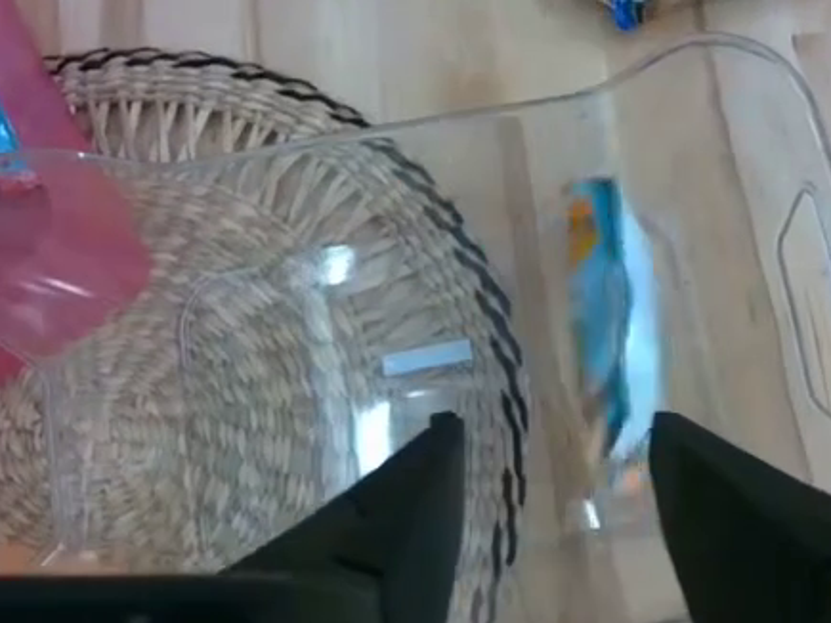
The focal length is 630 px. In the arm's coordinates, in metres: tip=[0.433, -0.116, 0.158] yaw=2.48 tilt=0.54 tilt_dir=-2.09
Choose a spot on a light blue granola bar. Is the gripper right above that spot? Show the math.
Light blue granola bar: at (606, 344)
Going straight down, the gripper lands at: (568, 447)
Gap right in the image ≈ 0.017 m
Gap up in the image ≈ 0.045 m
Image right, in the arm's axes = (cos(yaw), sin(yaw)) = (cos(2.48), sin(2.48)) = (-0.789, 0.614)
Image up, in the arm's axes = (-sin(yaw), cos(yaw)) = (-0.614, -0.789)
Move = gap right * image right + gap up * image up = 0.017 * (-0.789, 0.614) + 0.045 * (-0.614, -0.789) = (-0.041, -0.025) m
Goal = tip + move = (0.433, -0.116) + (-0.041, -0.025) = (0.392, -0.141) m
Length of the move = sqrt((-0.041)^2 + (-0.025)^2) = 0.048 m
Lined up (within 0.02 m)? 0.048 >= 0.02, so no
